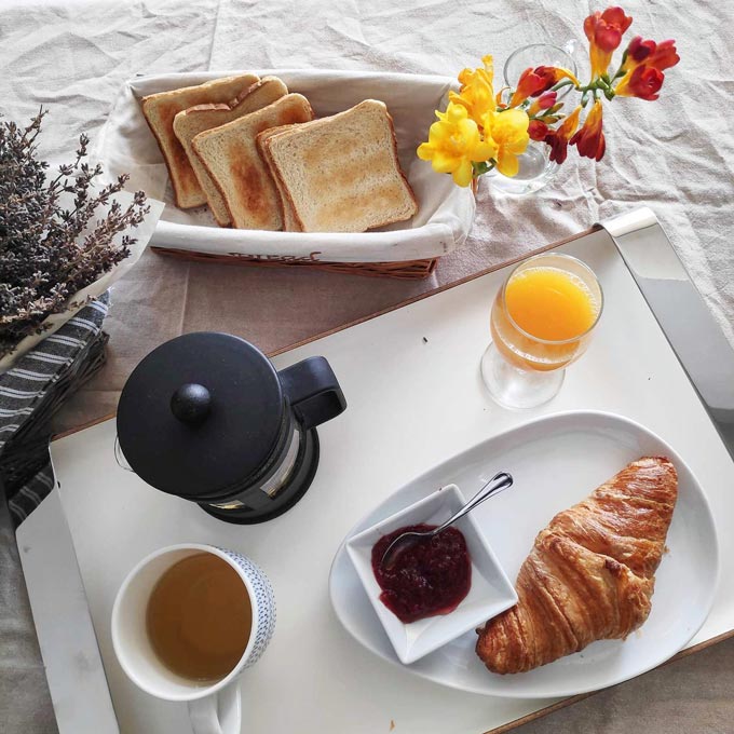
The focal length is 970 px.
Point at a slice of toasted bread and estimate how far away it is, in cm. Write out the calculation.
Pixel: (343, 171)
Endpoints: (266, 146), (415, 196)
Apparent span = sqrt((415 - 266)^2 + (196 - 146)^2) = 157 px
True span: about 11.1 cm
Distance = focal length * true span / apparent span = 970 * 11.1 / 157 = 68.6 cm
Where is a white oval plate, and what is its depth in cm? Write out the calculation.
Pixel: (514, 531)
Endpoints: (332, 596), (711, 518)
Apparent span = sqrt((711 - 332)^2 + (596 - 518)^2) = 387 px
True span: about 24.4 cm
Distance = focal length * true span / apparent span = 970 * 24.4 / 387 = 61.2 cm
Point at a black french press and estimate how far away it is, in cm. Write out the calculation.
Pixel: (227, 424)
Endpoints: (119, 407), (317, 439)
Apparent span = sqrt((317 - 119)^2 + (439 - 407)^2) = 201 px
True span: about 10.6 cm
Distance = focal length * true span / apparent span = 970 * 10.6 / 201 = 51.2 cm
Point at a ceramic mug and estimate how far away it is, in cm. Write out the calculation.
Pixel: (149, 666)
Endpoints: (160, 549), (220, 733)
Apparent span = sqrt((220 - 160)^2 + (733 - 549)^2) = 194 px
True span: about 10.9 cm
Distance = focal length * true span / apparent span = 970 * 10.9 / 194 = 54.5 cm
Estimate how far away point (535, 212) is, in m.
0.709
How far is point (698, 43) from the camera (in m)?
0.749
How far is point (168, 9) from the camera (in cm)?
75.2
